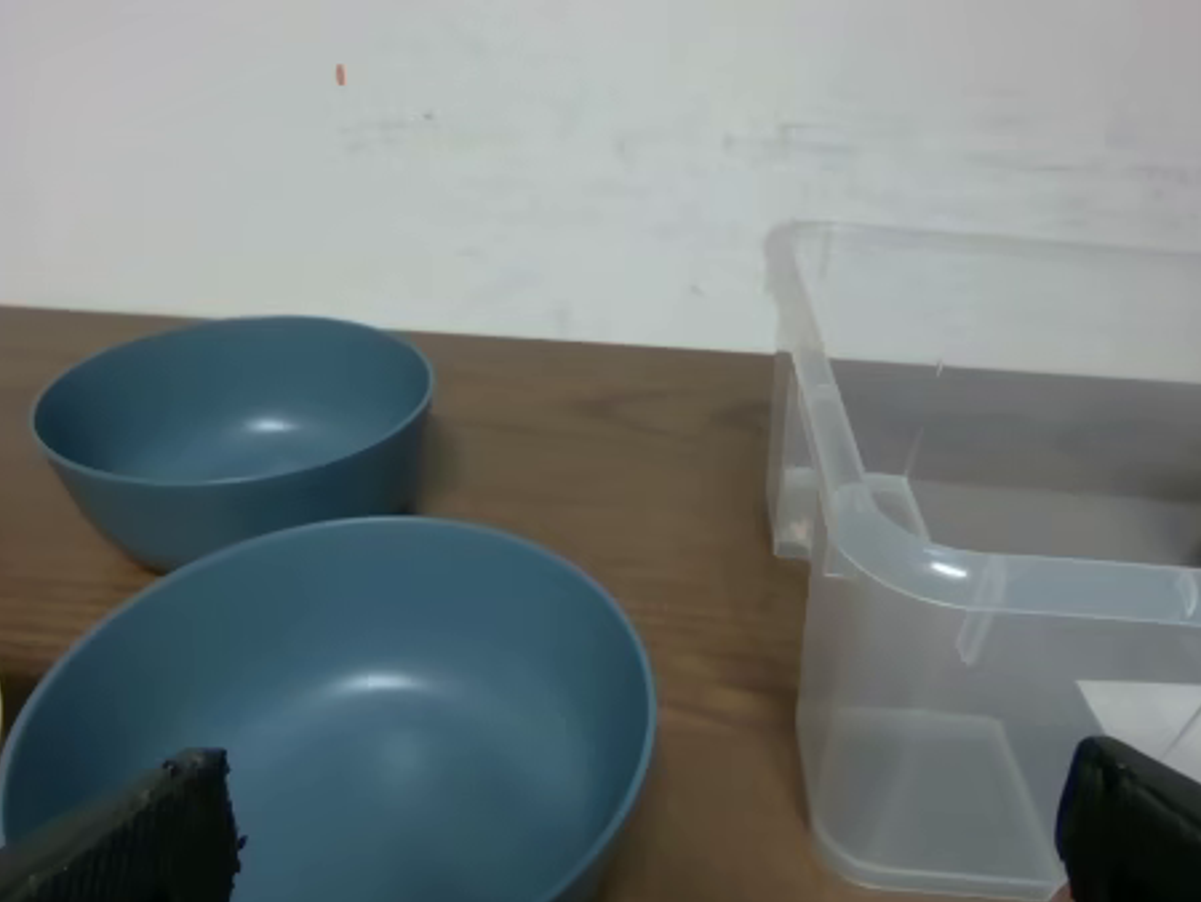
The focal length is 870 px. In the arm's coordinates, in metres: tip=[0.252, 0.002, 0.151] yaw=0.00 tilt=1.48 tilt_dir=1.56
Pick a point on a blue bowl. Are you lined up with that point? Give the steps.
Blue bowl: pixel (230, 430)
Where the gripper would land if lowered vertically: below the image
Gap right in the image: about -0.201 m
Gap up in the image: about 0.344 m
Image right, in the arm's axes = (cos(yaw), sin(yaw)) = (cos(0.00), sin(0.00)) = (1.000, 0.000)
Image up, in the arm's axes = (-sin(yaw), cos(yaw)) = (0.000, 1.000)
Move = gap right * image right + gap up * image up = -0.201 * (1.000, 0.000) + 0.344 * (0.000, 1.000) = (-0.201, 0.344) m
Goal = tip + move = (0.252, 0.002) + (-0.201, 0.344) = (0.051, 0.346) m
Distance to move = sqrt((-0.201)^2 + 0.344^2) = 0.398 m
Lined up (within 0.02 m)? 0.398 >= 0.02, so no
